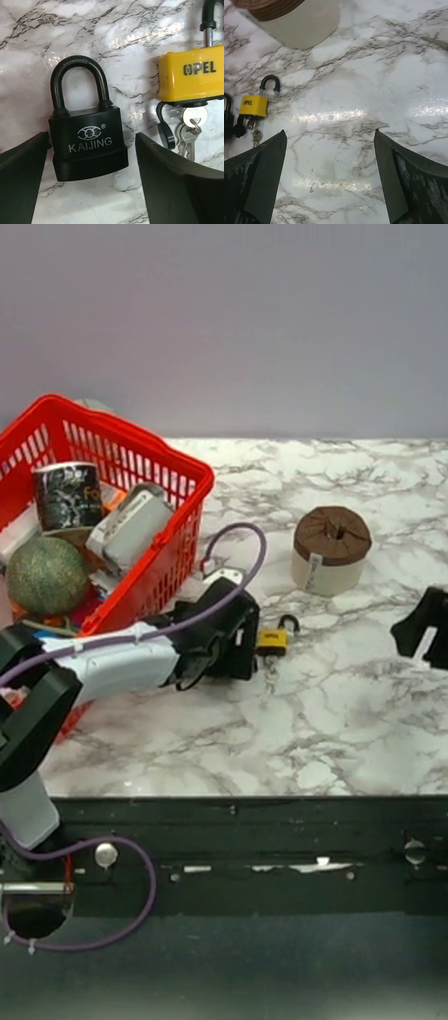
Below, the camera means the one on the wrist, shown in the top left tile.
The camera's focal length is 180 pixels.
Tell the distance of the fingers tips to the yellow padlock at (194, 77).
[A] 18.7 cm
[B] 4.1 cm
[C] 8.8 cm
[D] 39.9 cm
[C]
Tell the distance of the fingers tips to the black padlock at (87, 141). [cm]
2.2 cm
